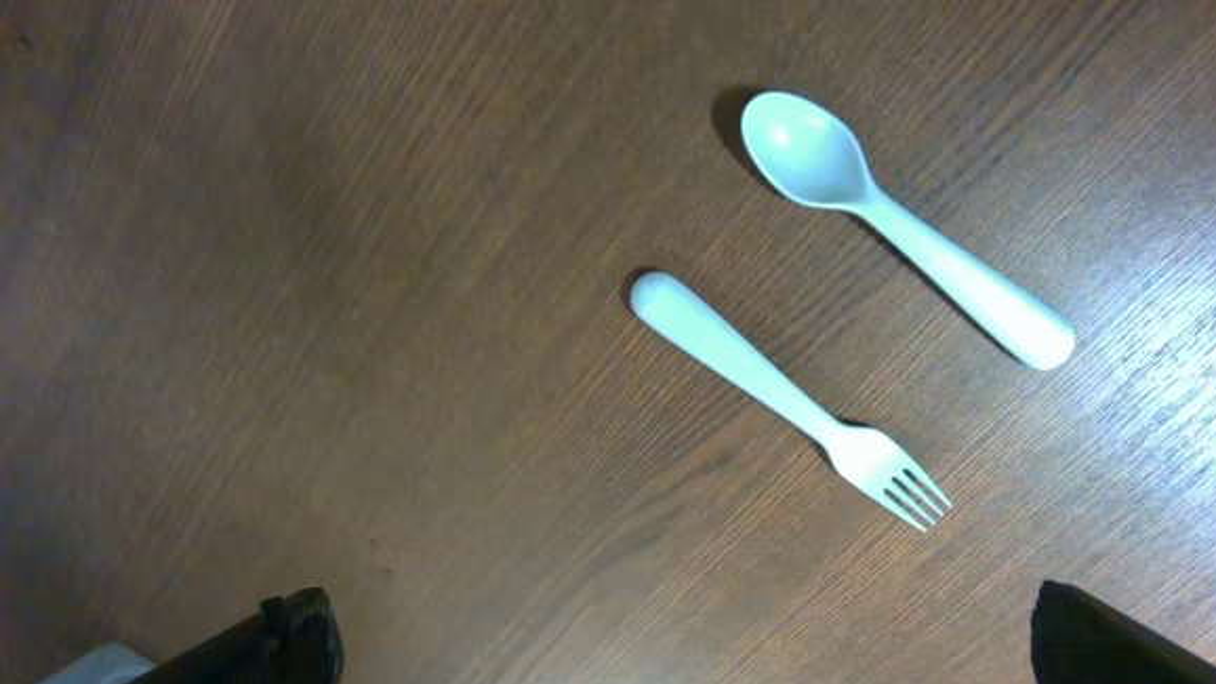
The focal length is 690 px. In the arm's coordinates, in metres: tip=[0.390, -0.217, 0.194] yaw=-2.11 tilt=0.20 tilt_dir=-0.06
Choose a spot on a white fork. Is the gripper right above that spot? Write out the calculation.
White fork: at (867, 455)
Going straight down, the gripper lands at: (715, 344)
Gap right in the picture: about 0.065 m
Gap up in the picture: about -0.047 m
Picture right, in the arm's axes = (cos(yaw), sin(yaw)) = (cos(-2.11), sin(-2.11)) = (-0.513, -0.858)
Picture up, in the arm's axes = (-sin(yaw), cos(yaw)) = (0.858, -0.513)
Move = gap right * picture right + gap up * picture up = 0.065 * (-0.513, -0.858) + (-0.047) * (0.858, -0.513) = (-0.074, -0.032) m
New position = tip + move = (0.390, -0.217) + (-0.074, -0.032) = (0.316, -0.249) m
Distance to move = sqrt((-0.074)^2 + (-0.032)^2) = 0.081 m
Lined up (within 0.02 m)? 0.081 >= 0.02, so no
